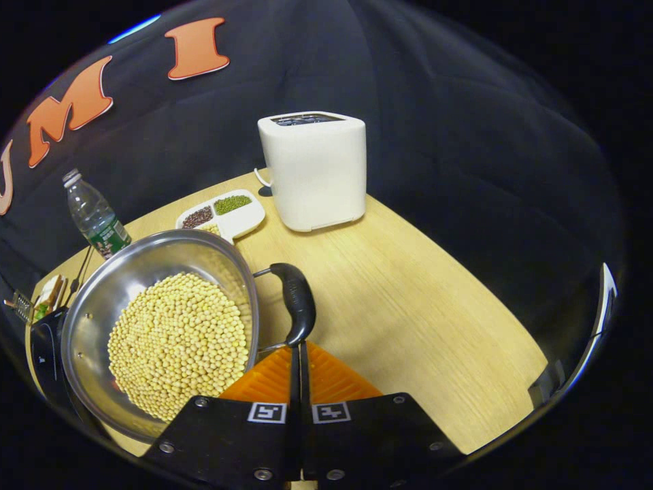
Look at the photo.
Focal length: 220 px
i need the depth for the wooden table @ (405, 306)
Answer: 194 millimetres
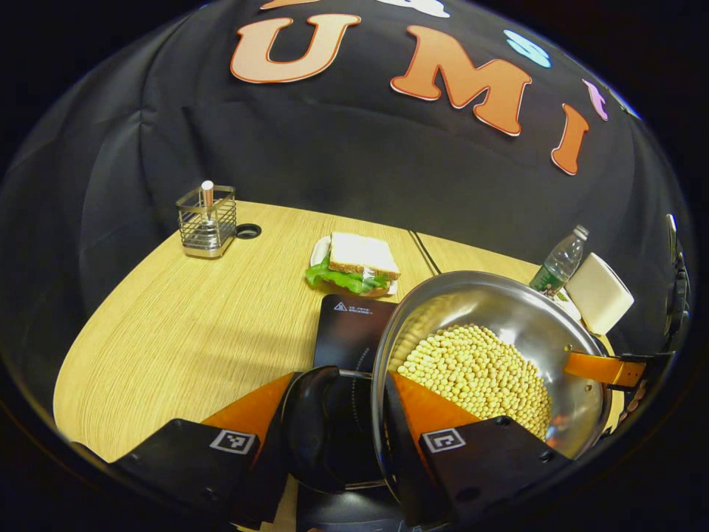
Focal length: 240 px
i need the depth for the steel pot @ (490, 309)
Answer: 239 millimetres
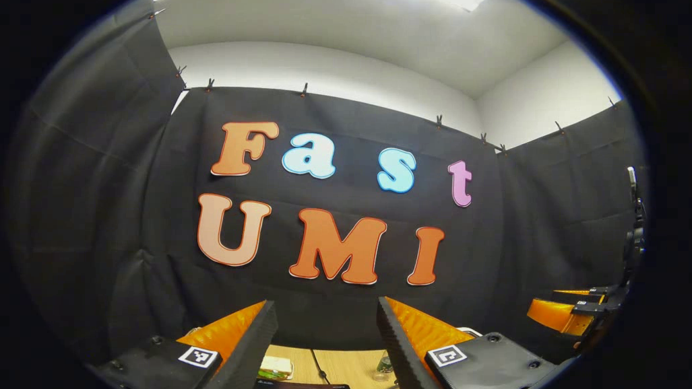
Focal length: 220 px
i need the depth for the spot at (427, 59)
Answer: 2136 millimetres
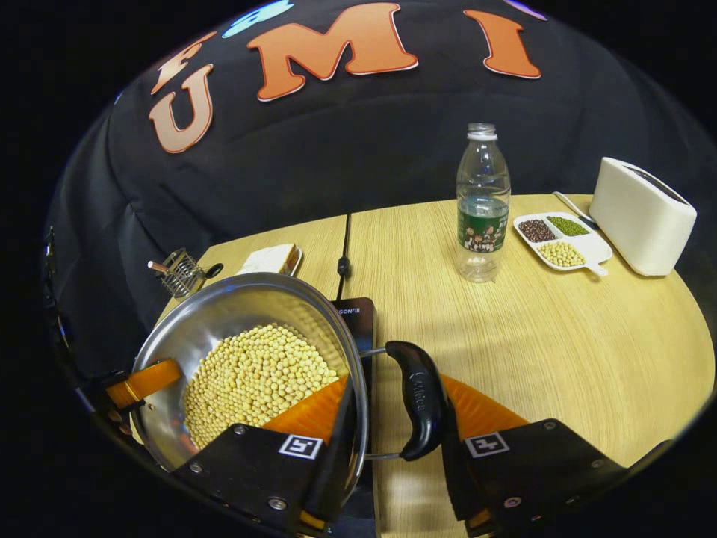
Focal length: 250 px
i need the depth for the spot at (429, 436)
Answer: 76 millimetres
